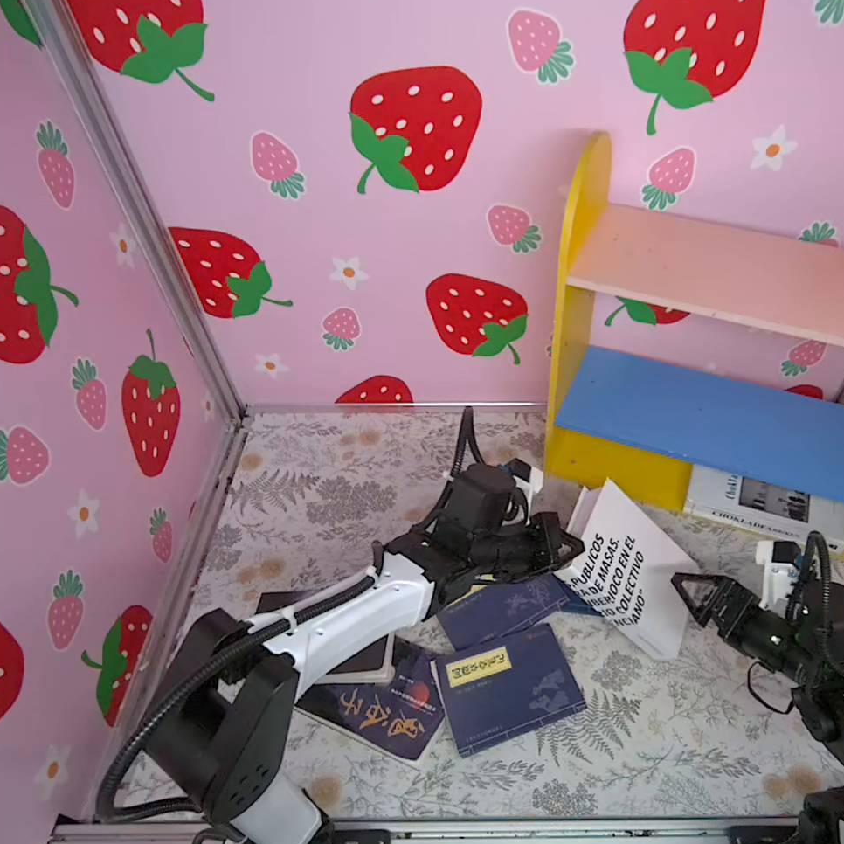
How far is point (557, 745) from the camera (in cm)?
84.5
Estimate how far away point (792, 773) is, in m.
0.822
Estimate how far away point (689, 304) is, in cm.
80.0
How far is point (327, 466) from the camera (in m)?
1.156
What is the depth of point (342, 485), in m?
1.129
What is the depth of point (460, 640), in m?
0.930
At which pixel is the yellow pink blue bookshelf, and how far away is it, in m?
(632, 421), 1.038 m
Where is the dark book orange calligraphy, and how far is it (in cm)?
(407, 713), 85.7 cm
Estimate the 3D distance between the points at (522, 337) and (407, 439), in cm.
28.6
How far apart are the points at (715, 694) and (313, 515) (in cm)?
69.2
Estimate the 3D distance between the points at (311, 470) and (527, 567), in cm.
55.9
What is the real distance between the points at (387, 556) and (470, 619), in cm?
35.9
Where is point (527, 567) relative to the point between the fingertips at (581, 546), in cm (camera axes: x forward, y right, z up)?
-8.0, -7.3, -1.5
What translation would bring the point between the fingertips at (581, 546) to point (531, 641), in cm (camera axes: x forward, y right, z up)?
9.2, -6.1, -14.9
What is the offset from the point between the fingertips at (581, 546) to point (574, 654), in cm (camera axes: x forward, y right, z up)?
9.2, 0.1, -16.8
